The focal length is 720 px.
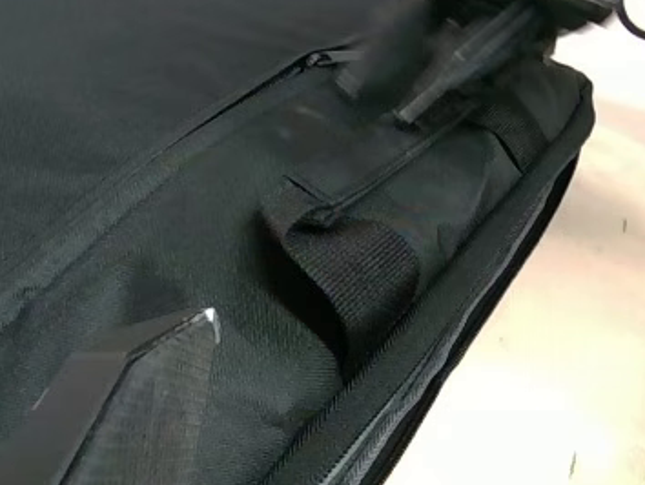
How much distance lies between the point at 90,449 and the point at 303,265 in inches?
6.25

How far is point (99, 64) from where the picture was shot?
314mm

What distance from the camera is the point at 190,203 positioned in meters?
0.244

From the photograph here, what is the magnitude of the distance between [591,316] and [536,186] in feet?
0.207

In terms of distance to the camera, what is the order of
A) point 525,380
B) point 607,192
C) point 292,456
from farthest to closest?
point 607,192, point 525,380, point 292,456

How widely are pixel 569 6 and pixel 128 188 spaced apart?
0.564ft

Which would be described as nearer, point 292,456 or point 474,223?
point 292,456

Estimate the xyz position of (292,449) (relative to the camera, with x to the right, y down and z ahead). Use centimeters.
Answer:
(-0.8, 5.5, 19.3)

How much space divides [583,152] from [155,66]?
9.54 inches

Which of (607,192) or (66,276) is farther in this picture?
(607,192)

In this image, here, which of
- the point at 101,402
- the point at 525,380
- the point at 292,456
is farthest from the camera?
the point at 525,380

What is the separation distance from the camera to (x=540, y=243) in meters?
0.337

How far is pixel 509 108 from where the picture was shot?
312 mm

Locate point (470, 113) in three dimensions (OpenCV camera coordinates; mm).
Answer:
(62, -54, 299)

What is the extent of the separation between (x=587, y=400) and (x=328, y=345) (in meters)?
0.119

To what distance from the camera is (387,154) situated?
27.1 cm

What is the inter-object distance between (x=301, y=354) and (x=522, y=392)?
0.101m

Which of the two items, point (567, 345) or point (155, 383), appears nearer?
point (155, 383)

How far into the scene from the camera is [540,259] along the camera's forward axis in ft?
1.074

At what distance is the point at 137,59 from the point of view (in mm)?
319

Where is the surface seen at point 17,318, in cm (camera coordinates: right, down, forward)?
(-8.2, 2.1, 20.1)

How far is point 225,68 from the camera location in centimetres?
32.4

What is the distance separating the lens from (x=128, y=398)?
74 mm
